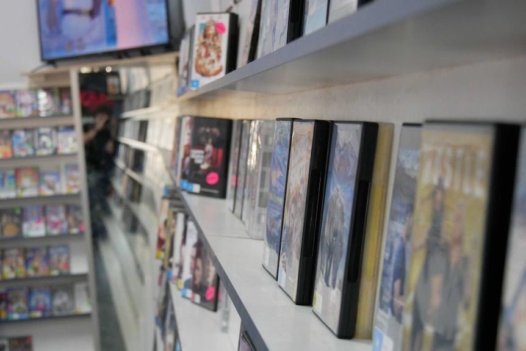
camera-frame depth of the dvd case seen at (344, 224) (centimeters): 75.3
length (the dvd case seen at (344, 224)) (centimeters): 19.0
